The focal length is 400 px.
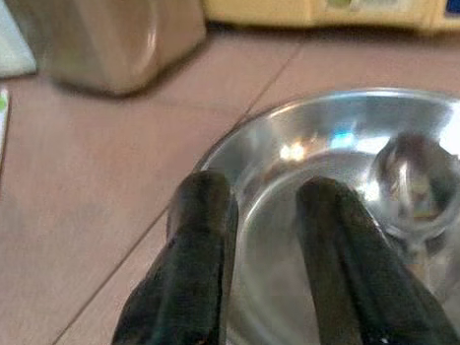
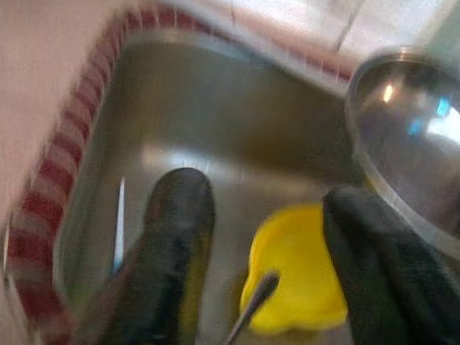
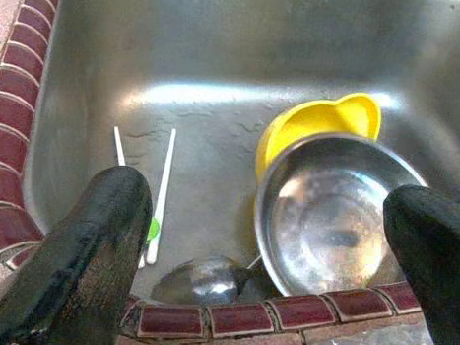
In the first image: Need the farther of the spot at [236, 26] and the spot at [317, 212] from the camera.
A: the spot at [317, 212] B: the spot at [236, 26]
B
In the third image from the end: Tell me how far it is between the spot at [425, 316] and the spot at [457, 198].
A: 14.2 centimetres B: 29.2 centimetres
A
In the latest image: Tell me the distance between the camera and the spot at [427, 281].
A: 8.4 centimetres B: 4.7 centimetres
A
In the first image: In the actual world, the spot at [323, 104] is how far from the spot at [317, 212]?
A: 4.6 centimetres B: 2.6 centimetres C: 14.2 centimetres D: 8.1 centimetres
C
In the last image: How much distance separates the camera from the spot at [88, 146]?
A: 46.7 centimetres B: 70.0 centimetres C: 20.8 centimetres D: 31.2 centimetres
D
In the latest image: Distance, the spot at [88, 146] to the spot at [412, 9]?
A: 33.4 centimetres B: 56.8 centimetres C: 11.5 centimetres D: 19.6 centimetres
A
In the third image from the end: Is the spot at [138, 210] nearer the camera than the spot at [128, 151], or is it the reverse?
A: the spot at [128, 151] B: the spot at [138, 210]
B
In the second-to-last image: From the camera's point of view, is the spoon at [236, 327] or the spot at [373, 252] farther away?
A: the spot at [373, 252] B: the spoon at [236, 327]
B
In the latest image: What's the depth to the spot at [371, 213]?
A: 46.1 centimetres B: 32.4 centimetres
B
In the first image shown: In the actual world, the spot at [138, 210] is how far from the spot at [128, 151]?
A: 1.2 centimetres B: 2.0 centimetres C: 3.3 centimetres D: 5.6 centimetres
D
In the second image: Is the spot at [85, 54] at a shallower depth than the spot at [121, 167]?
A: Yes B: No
A
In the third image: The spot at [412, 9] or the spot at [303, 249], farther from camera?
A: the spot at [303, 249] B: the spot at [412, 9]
B
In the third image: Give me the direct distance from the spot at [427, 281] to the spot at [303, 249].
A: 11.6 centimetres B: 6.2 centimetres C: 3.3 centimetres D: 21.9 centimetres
D
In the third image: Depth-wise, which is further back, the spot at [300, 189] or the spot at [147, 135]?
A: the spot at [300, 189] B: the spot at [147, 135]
B
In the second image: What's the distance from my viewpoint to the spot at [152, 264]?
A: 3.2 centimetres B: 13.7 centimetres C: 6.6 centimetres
C
